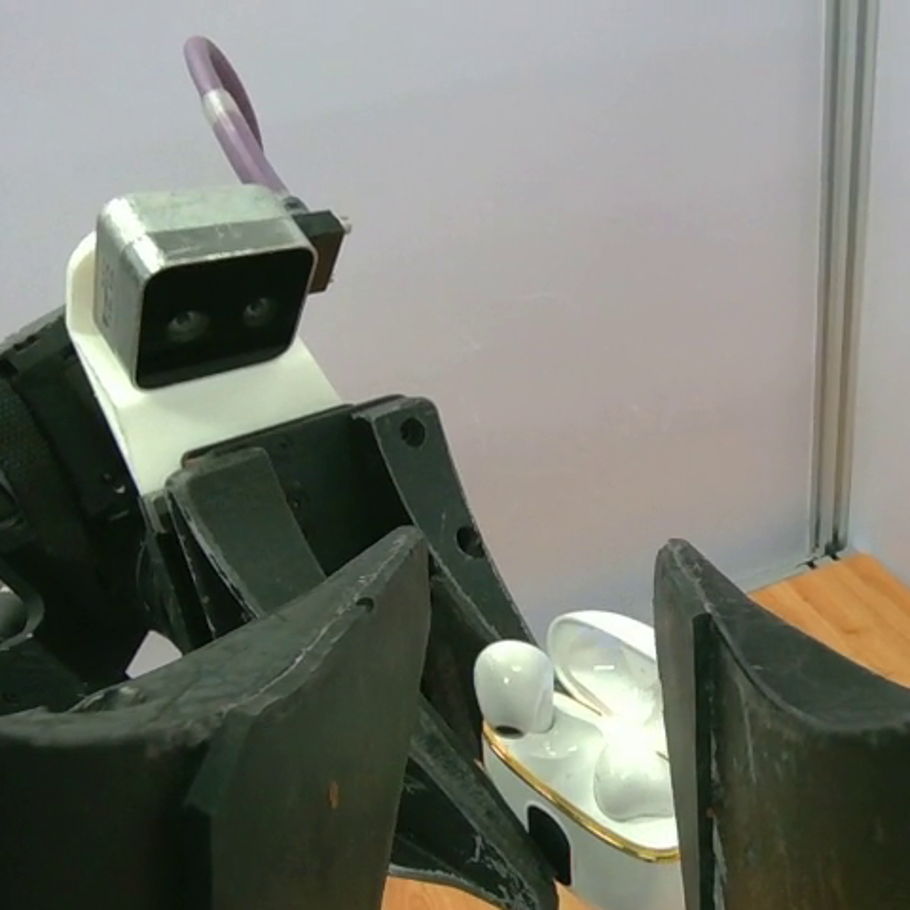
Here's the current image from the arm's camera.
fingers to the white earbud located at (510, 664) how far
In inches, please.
1.2 inches
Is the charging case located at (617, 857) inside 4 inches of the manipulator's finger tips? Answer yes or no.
yes
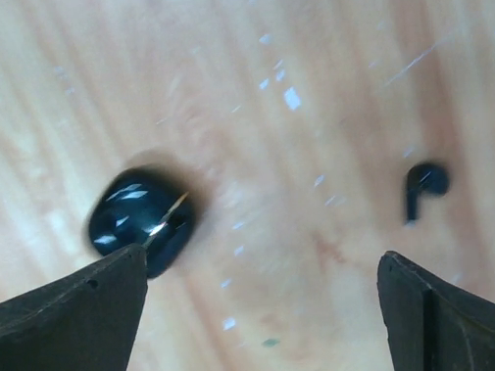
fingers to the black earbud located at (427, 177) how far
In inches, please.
3.2 inches
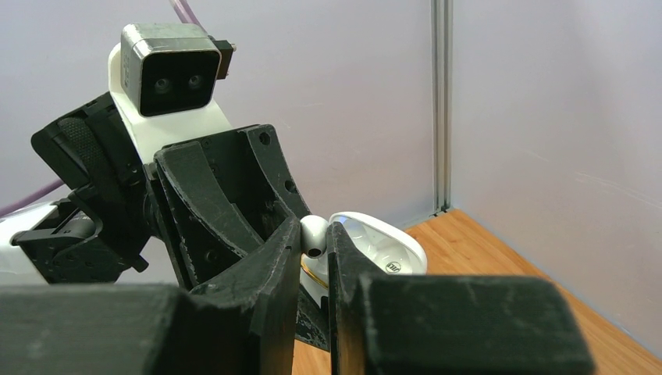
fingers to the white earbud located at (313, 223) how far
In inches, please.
0.3 inches
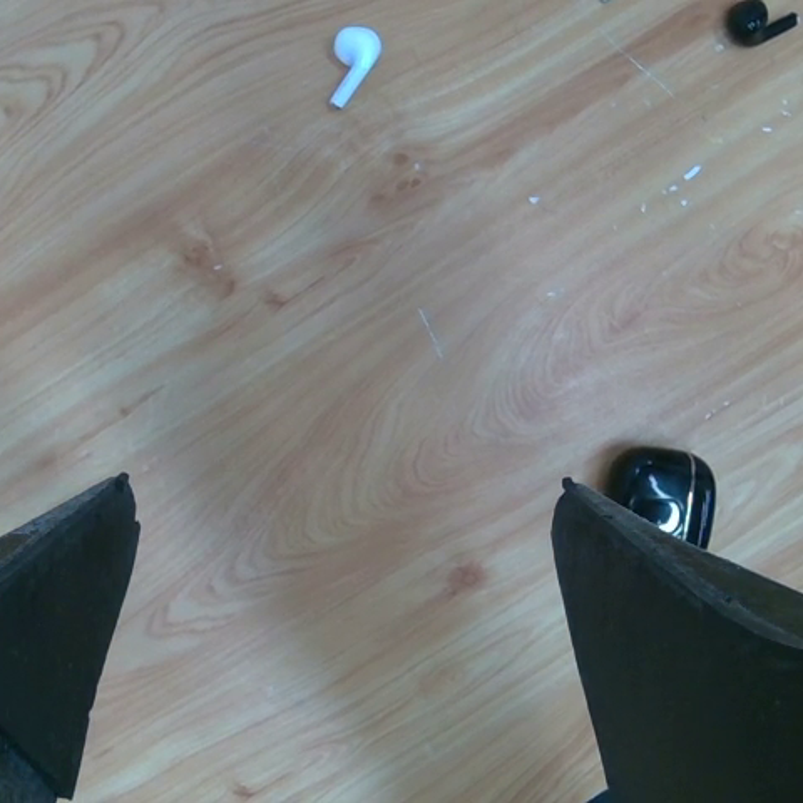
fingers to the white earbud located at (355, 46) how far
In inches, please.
8.4 inches
